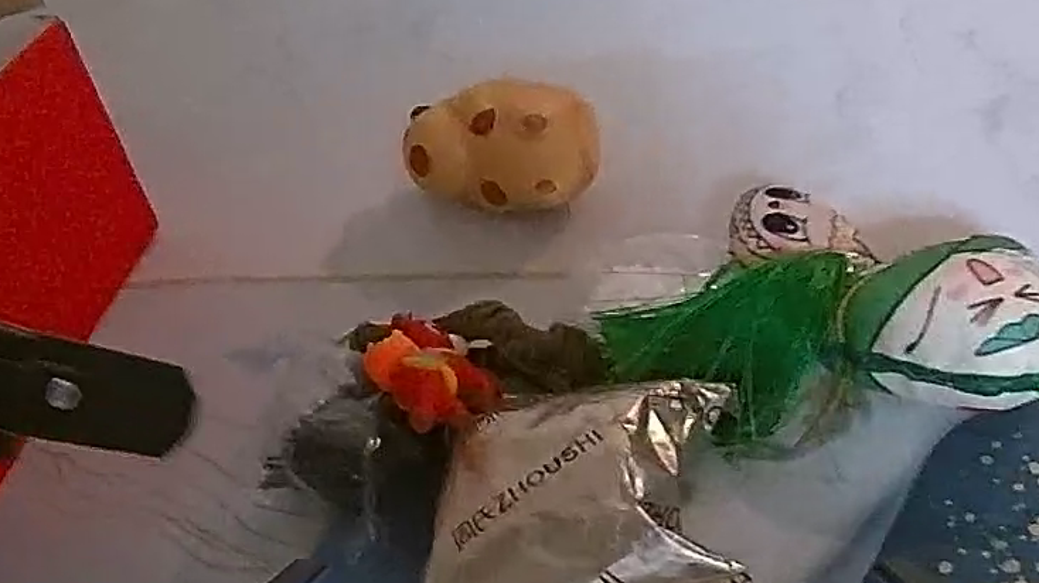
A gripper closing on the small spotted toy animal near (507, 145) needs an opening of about 5 centimeters.
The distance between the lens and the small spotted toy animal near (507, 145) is 37 centimeters.
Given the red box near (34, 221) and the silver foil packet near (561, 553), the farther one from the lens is the red box.
